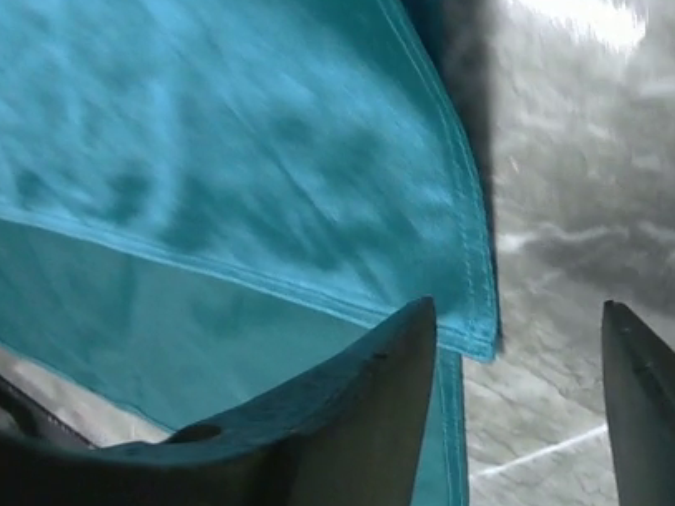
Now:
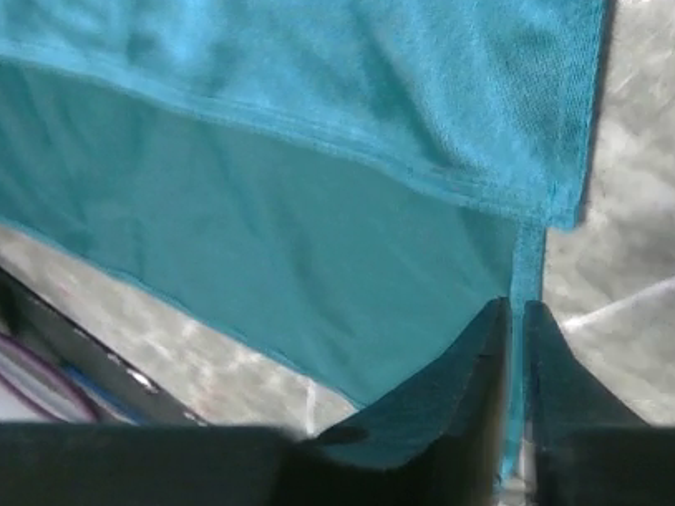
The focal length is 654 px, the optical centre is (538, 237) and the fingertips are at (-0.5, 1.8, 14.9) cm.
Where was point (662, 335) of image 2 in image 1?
[559, 485]
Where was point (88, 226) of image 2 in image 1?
[94, 368]
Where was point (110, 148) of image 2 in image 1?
[108, 310]
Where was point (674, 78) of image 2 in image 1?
[527, 307]
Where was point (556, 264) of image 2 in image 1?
[469, 426]
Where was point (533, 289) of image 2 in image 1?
[454, 444]
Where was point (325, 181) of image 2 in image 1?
[283, 348]
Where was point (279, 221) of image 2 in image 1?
[249, 373]
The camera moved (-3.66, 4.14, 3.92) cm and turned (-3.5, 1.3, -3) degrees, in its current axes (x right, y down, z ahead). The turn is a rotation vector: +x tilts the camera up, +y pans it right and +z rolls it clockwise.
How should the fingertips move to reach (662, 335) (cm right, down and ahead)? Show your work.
In image 1: (559, 485)
Lens distortion: small
With the camera's turn undone = (559, 485) rotated by (3.5, -1.3, 3) degrees = (532, 441)
Parallax in x = 532 - 662 = -130 px
Pixels from centre = 532 - 538 = -6 px
Depth = (focal length · move right - pixels from centre · move ahead) / parallax = (654 · (-3.66) - (-6) · 3.92) / (-130) = (-2393.64 - (-23.52)) / (-130) = -2370.12 / (-130) = 18.2 cm
Right of the camera = (x - centre x) · depth / focal length = (662 - 538) · 18.2 / 654 = 3.5 cm
Down from the camera = (y - centre y) · depth / focal length = (335 - 237) · 18.2 / 654 = 2.7 cm
Offset = (right, down, depth) - fingertips = (3.5, 2.7, 18.2) - (-0.5, 1.8, 14.9) = (4.0, 0.9, 3.3) cm
Would closing now pinch that exact spot? no
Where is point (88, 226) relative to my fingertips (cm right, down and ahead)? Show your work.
In image 1: (94, 368)
Lens distortion: small
With the camera's turn undone = (94, 368) rotated by (3.5, -1.3, 3) degrees = (71, 305)
Parallax in y = 305 - 226 = 79 px
Pixels from centre = 305 - 237 = 68 px
Depth = (focal length · move down - pixels from centre · move ahead) / parallax = (654 · 4.14 - 68 · 3.92) / 79 = (2707.56 - 266.56) / 79 = 2441 / 79 = 30.9 cm
Right of the camera ≈ -21.5 cm
Down from the camera ≈ -0.5 cm
Offset = (right, down, depth) - fingertips = (-21.5, -0.5, 30.9) - (-0.5, 1.8, 14.9) = (-21.0, -2.3, 16.0) cm
Would closing now pinch that exact spot? no
